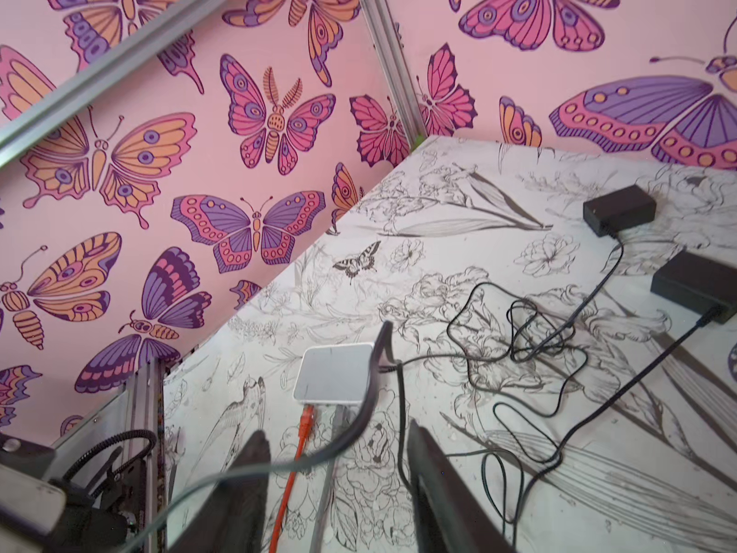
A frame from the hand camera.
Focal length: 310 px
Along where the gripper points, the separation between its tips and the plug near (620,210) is 246 mm.
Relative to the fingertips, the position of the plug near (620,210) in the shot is higher.
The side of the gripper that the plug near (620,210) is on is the right.
